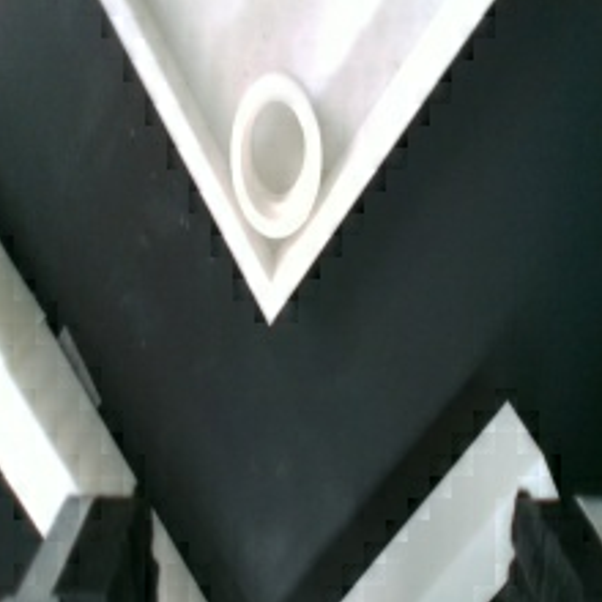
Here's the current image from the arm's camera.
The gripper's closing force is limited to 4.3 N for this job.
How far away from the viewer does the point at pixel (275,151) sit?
17.5 centimeters
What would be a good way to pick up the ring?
Grip its rim gently from above.
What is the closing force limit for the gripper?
The closing force limit is 4.3 N.
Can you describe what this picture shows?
A white ring sits in the corner of a shallow white tray on a dark surface, with other pale, straight-edged objects and dark gripper parts along the lower edges.
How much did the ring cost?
I can't tell its price from a photo.
